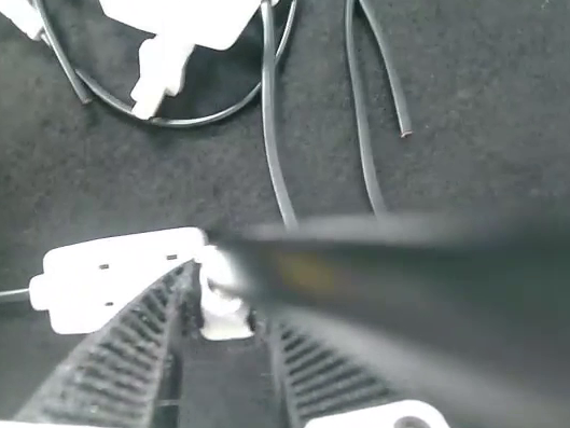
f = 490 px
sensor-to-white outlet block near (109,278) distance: 16.4 cm
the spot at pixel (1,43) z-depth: 17.6 cm
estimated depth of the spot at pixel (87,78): 17.5 cm
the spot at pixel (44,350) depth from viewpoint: 16.7 cm
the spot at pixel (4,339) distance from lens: 16.6 cm
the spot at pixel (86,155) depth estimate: 17.4 cm
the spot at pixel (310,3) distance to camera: 18.4 cm
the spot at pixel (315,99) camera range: 18.1 cm
